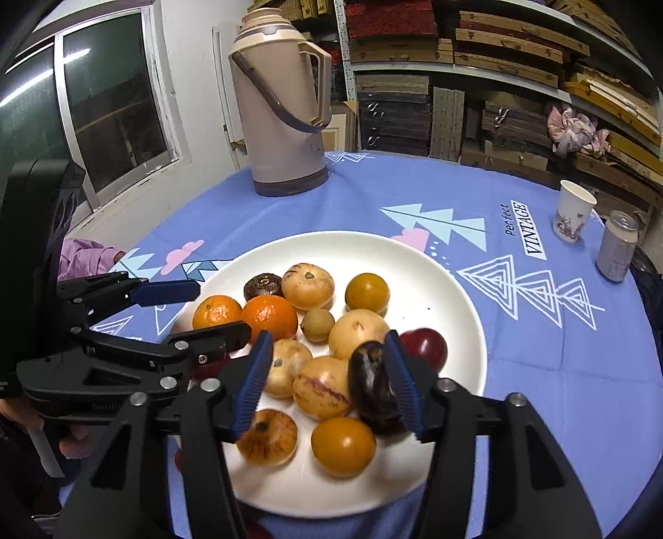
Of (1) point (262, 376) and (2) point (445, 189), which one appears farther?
(2) point (445, 189)

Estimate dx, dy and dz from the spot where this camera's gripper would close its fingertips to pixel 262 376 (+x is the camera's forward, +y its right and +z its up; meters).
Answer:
(-0.031, -0.028, -0.006)

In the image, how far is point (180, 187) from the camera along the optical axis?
46.84 inches

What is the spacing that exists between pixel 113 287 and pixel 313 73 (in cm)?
43.3

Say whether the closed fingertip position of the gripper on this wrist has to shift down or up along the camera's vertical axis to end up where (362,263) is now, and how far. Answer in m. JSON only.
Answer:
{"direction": "up", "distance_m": 0.047}

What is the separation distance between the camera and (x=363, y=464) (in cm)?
10.9

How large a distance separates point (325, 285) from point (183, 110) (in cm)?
142.9

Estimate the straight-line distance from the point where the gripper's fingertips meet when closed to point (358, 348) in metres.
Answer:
0.020

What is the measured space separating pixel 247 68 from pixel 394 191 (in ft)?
1.099

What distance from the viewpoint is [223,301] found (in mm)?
199

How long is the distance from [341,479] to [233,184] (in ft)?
1.931

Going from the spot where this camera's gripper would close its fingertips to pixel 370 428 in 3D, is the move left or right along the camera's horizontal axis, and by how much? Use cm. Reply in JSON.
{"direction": "right", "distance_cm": 2.4}

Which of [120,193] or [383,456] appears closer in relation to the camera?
[383,456]

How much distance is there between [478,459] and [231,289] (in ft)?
0.889

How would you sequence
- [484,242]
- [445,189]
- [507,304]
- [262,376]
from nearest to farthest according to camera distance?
[262,376] < [507,304] < [484,242] < [445,189]

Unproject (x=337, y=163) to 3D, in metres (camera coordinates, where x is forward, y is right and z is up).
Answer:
(0.545, 0.024, 0.249)

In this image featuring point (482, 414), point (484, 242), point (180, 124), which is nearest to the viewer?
point (482, 414)

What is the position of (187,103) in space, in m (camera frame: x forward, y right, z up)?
(1.012, -0.766, 0.935)

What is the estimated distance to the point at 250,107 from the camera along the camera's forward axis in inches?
14.23

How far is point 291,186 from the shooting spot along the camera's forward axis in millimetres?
456

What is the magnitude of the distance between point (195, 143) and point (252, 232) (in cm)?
122.1

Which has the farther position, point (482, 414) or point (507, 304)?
point (507, 304)

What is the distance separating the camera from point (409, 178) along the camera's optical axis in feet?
1.493

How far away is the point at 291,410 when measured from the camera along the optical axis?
6.50 inches

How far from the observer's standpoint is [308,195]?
447 mm

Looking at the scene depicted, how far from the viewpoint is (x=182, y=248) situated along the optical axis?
14.56 inches

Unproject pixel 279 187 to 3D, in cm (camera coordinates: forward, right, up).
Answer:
(45.8, -9.1, 16.2)
